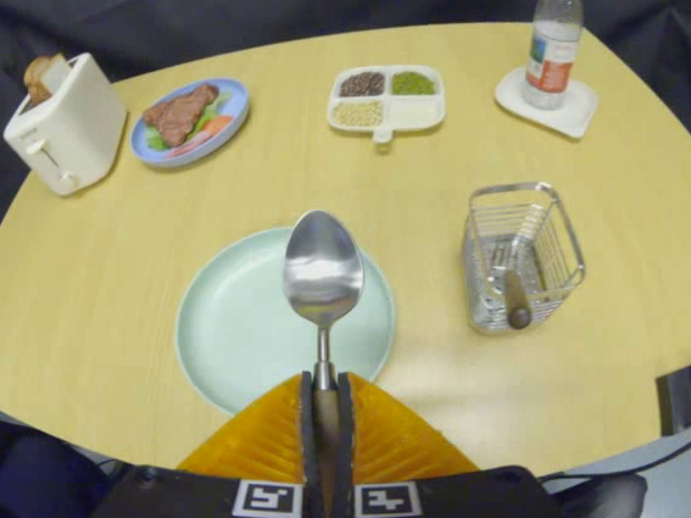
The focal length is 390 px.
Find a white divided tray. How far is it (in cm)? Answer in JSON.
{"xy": [389, 99], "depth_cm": 50.9}
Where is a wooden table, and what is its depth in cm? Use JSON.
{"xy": [99, 285], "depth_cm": 39.9}
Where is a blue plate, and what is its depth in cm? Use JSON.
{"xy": [162, 156], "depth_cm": 50.2}
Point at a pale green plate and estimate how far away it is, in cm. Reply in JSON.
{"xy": [233, 334], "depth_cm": 33.4}
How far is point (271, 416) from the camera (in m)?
0.10
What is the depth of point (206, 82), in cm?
60.2
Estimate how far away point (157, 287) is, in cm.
38.9
